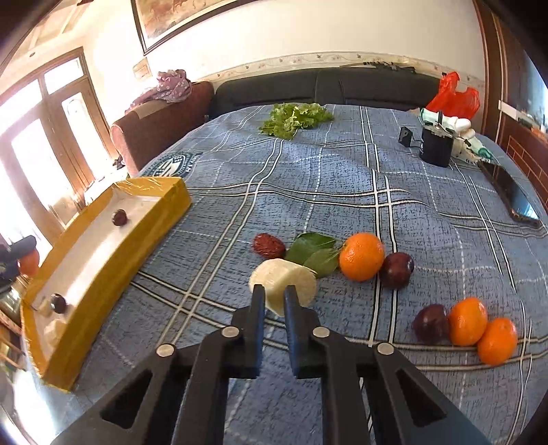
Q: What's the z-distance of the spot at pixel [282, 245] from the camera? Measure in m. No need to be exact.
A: ~0.18 metres
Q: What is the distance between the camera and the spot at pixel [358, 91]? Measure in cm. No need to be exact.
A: ~102 centimetres
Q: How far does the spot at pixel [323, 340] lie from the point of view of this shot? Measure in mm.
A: ~73 millimetres
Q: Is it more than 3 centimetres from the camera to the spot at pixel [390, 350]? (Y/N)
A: Y
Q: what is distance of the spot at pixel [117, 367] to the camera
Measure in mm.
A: ~126 millimetres
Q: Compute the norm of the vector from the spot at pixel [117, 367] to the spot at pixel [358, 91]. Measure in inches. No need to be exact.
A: ~61 inches
